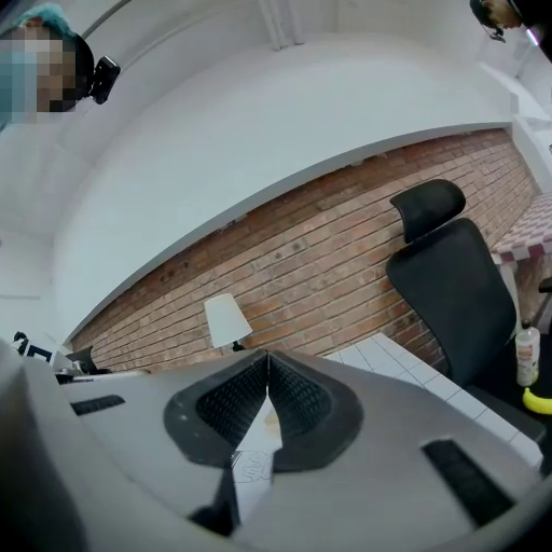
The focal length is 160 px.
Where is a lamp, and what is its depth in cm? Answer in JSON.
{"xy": [228, 325], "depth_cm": 55.4}
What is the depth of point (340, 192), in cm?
64.4
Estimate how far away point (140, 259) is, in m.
0.707
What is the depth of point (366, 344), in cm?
50.8
